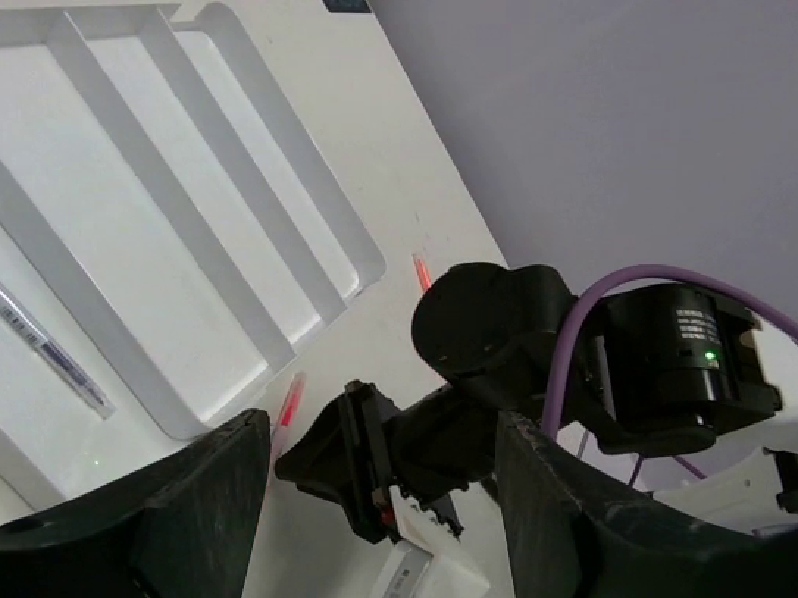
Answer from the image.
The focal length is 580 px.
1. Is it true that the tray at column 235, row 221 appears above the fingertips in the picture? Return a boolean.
true
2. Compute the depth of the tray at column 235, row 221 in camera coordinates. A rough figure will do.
457 millimeters
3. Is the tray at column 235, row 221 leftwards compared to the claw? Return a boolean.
true
